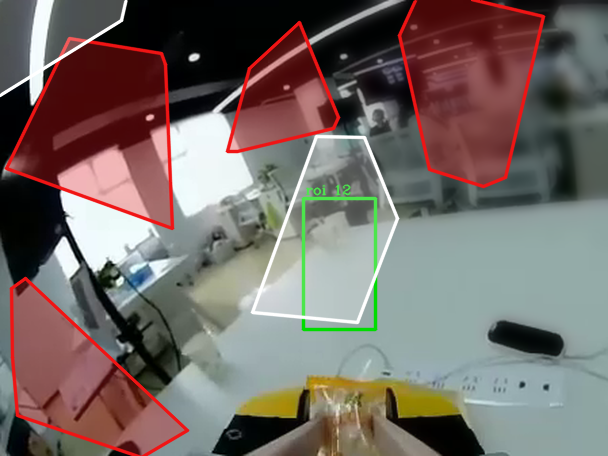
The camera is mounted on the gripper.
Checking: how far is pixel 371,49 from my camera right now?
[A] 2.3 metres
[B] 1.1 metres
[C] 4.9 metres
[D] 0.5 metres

[C] 4.9 metres

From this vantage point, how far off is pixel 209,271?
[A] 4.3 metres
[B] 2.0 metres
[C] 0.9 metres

[A] 4.3 metres

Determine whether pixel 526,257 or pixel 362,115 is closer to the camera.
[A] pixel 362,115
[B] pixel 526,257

[B] pixel 526,257

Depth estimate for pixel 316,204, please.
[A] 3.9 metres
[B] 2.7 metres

[A] 3.9 metres

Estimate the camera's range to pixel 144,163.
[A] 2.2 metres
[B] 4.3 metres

[B] 4.3 metres

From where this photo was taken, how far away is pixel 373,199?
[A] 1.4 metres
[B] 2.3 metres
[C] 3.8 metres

[C] 3.8 metres

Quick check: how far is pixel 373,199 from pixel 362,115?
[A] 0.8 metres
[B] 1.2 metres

[B] 1.2 metres

